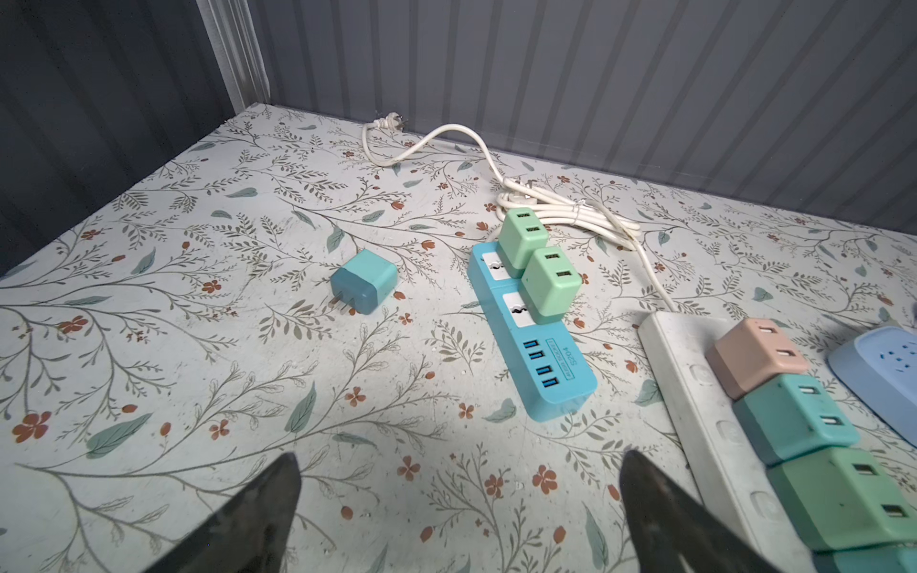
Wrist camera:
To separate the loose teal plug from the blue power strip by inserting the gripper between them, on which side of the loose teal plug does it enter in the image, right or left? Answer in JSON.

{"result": "right"}

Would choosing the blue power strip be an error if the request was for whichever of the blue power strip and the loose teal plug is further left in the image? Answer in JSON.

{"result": "yes"}

